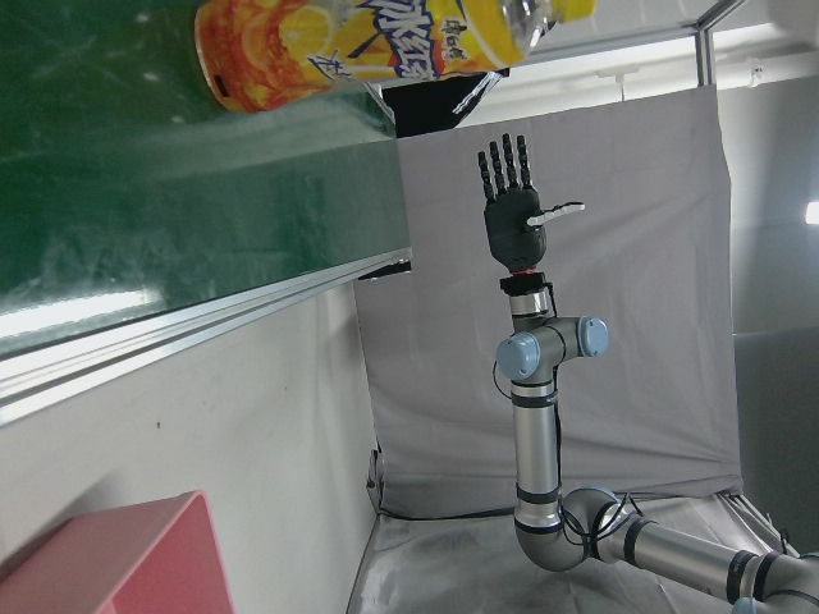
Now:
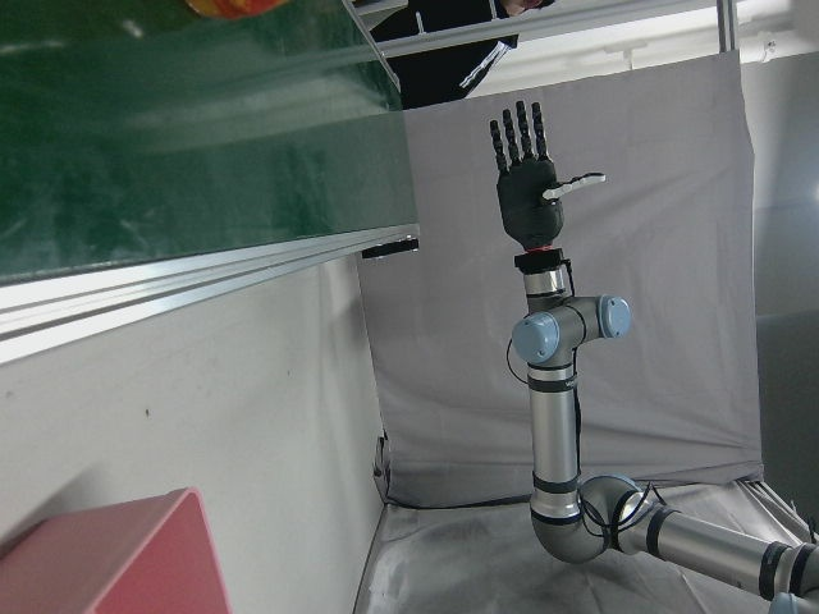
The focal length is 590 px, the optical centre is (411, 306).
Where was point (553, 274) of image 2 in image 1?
[537, 296]
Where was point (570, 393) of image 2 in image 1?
[550, 408]
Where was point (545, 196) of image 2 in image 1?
[529, 223]
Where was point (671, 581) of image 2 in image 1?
[649, 590]
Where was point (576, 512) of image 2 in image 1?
[557, 521]
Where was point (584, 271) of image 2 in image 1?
[568, 292]
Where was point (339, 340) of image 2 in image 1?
[335, 357]
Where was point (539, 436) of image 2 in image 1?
[522, 450]
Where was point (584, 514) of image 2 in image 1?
[564, 524]
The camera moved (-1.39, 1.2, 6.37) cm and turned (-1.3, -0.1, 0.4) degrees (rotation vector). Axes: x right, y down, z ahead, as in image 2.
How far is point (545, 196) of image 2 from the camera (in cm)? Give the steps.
In image 1: (529, 223)
Lens distortion: small
Corrected for the turn = (529, 223) rotated by (1.3, 0.1, -0.4) degrees = (530, 208)
Parallax in x = 530 - 545 = -15 px
Pixels from centre = 530 - 411 = 119 px
Depth = (focal length * move right - pixels from centre * move ahead) / parallax = (590 * (-1.39) - 119 * 6.37) / (-15) = (-820.1 - 758.03) / (-15) = -1578.13 / (-15) = 105.2 cm
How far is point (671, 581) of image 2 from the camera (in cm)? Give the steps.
In image 1: (649, 590)
Lens distortion: small
Corrected for the turn = (649, 590) rotated by (1.3, 0.1, -0.4) degrees = (650, 572)
Parallax in x = 650 - 671 = -21 px
Pixels from centre = 650 - 411 = 239 px
Depth = (focal length * move right - pixels from centre * move ahead) / parallax = (590 * (-1.39) - 239 * 6.37) / (-21) = (-820.1 - 1522.43) / (-21) = -2342.53 / (-21) = 111.5 cm
